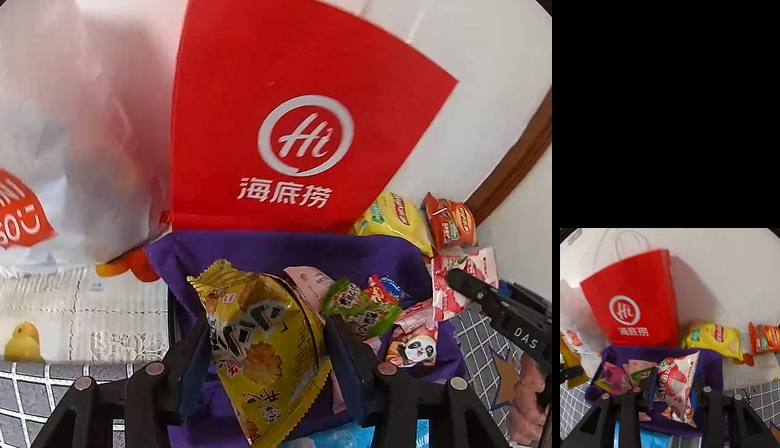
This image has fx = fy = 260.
Question: Estimate the real-world distance between the red paper bag at (295,111) and the yellow cracker packet at (266,336). Roughly is fine. Answer in a sentence.
Answer: My estimate is 167mm.

Question: How much depth separates the yellow cracker packet at (266,336) from the point at (100,317)? Roughly is fine. Answer in a sentence.
Answer: It's 105mm deeper.

Question: What distance is the purple fabric bin at (274,248) from the camera at? Roughly is fine. Answer in a sentence.
Answer: That's 291mm.

